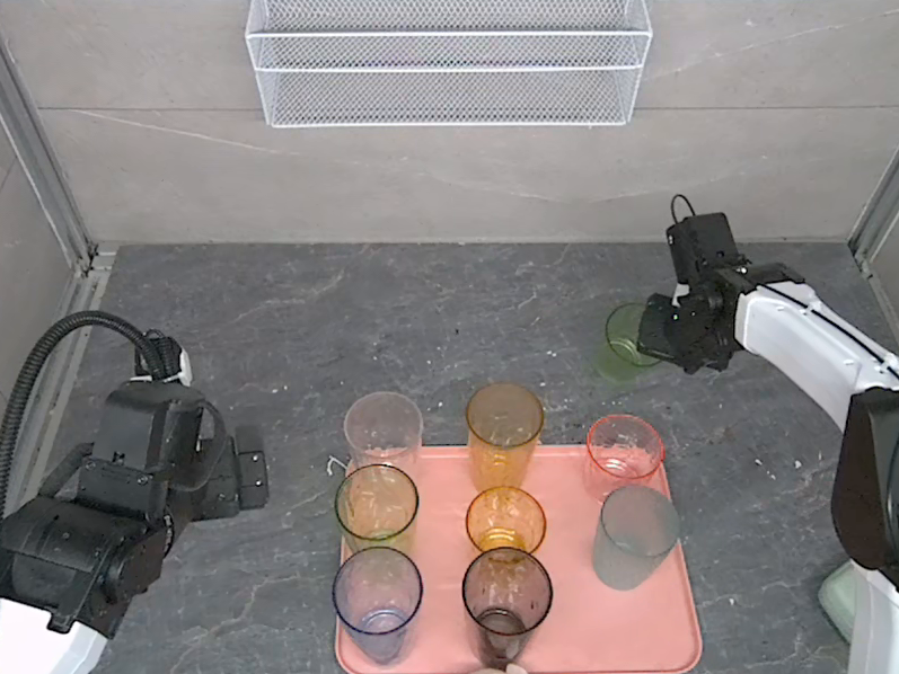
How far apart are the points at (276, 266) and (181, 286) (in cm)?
13.9
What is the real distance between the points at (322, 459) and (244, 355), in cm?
19.9
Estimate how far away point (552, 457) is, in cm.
100.2
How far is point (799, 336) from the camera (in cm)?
66.2
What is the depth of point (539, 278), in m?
1.20
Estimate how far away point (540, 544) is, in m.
0.84
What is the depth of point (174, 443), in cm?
54.1
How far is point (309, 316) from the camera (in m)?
1.16
